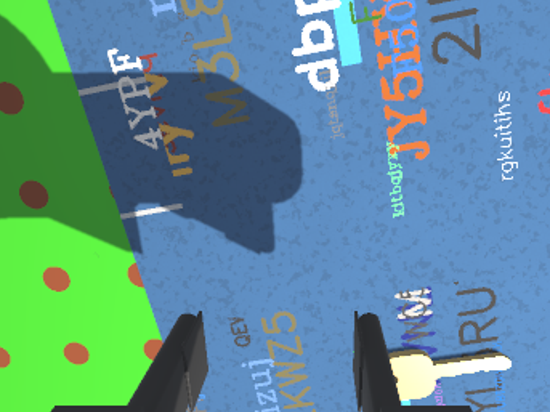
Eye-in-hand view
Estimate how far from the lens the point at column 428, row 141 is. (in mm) Around 131 mm
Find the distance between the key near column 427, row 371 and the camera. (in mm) Around 146 mm
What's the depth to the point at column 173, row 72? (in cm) Around 13.5 cm
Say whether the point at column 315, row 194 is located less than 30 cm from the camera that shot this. Yes
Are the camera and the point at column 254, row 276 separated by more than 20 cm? No
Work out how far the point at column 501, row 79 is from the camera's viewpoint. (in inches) Around 4.9 in
